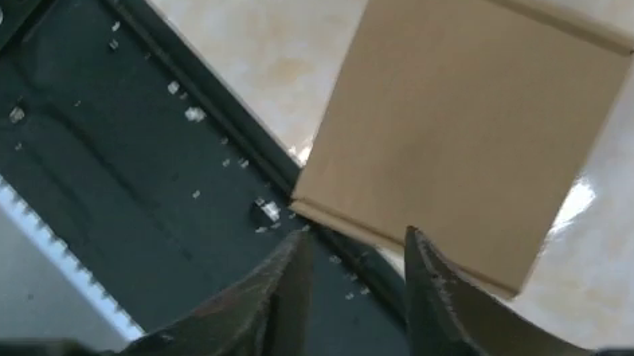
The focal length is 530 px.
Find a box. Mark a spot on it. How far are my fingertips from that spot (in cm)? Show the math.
Where the fingertips would meet: pixel (358, 241), depth ≈ 14.9 cm
Box: pixel (474, 94), depth ≈ 20.1 cm
Ahead = object depth - fingertip depth = 20.1 - 14.9 = 5.2 cm
Right of the fingertips ≈ 4.3 cm
Down from the fingertips ≈ -4.9 cm
Distance = √(ahead² + right² + down²) = √(5.2² + 4.3² + (-4.9)²) = 8.3 cm
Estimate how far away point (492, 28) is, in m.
0.197
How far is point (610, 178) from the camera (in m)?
0.260
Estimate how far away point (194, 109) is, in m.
0.280
